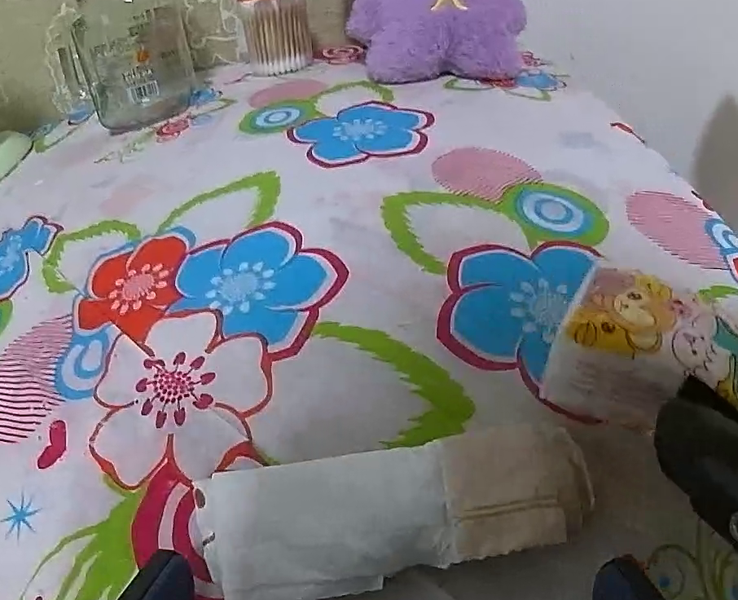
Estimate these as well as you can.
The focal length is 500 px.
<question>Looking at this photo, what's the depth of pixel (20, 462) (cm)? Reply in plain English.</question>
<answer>Pixel (20, 462) appears at a camera distance of 13.9 cm.</answer>
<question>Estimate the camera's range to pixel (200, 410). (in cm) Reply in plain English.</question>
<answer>The photo places pixel (200, 410) at a depth of 14.6 cm.</answer>
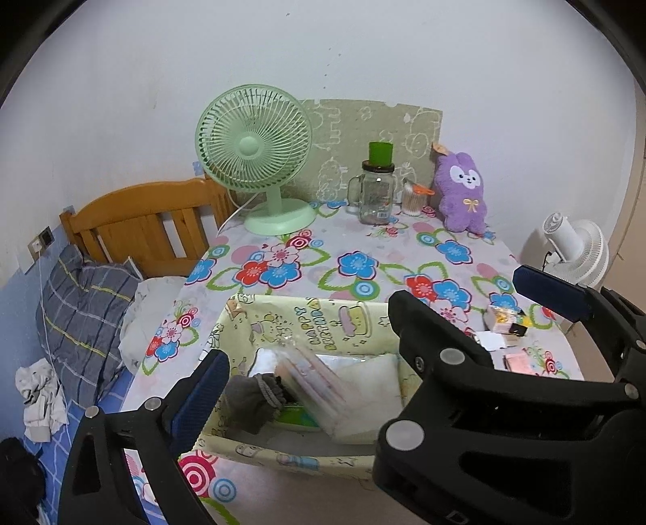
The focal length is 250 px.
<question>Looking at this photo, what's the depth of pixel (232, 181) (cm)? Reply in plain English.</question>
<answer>Pixel (232, 181) appears at a camera distance of 42.4 cm.</answer>
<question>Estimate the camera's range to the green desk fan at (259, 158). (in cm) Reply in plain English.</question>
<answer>The photo places the green desk fan at (259, 158) at a depth of 38.3 cm.</answer>
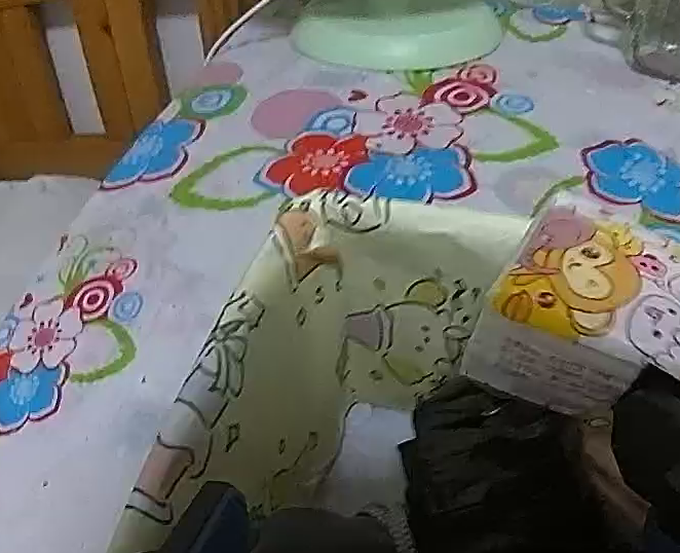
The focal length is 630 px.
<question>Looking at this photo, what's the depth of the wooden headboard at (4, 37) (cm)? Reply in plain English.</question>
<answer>The wooden headboard at (4, 37) appears at a camera distance of 67.6 cm.</answer>
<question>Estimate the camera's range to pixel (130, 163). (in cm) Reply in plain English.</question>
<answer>The photo places pixel (130, 163) at a depth of 38.7 cm.</answer>
